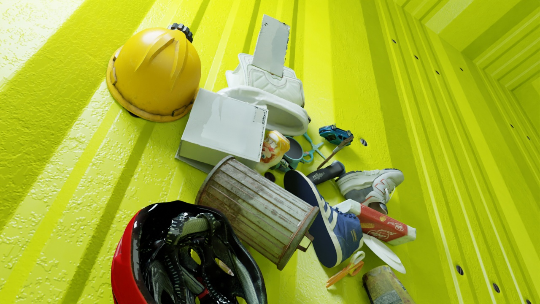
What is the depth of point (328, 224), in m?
0.842
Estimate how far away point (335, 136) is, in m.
1.114
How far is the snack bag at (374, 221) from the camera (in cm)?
97.1
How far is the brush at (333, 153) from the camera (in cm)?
98.5
